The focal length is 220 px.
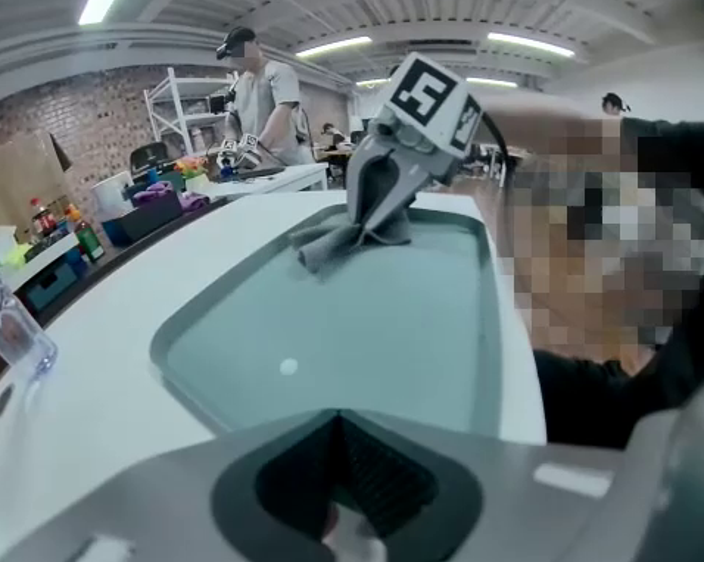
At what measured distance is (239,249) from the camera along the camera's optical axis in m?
0.284

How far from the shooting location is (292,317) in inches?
6.82

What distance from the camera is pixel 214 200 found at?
664mm

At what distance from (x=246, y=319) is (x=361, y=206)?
0.184m

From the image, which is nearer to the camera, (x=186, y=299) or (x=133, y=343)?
(x=133, y=343)

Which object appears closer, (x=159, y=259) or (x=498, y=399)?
(x=498, y=399)

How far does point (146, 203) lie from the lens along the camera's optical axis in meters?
0.465

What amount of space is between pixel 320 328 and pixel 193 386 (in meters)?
0.101

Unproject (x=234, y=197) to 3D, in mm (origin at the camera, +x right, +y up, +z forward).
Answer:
(-401, 300, 692)

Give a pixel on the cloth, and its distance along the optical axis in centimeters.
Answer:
(336, 243), 24.8 centimeters

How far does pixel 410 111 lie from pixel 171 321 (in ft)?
0.949

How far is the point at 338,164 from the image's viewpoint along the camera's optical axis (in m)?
2.639

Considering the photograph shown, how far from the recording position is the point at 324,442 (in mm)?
87

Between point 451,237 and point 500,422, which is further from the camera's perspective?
point 451,237

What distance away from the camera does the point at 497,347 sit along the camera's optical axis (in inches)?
5.11

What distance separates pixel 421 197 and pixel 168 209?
0.695 metres

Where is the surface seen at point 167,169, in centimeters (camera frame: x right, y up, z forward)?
(-95.3, 62.1, 88.4)

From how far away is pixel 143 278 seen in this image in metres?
0.244
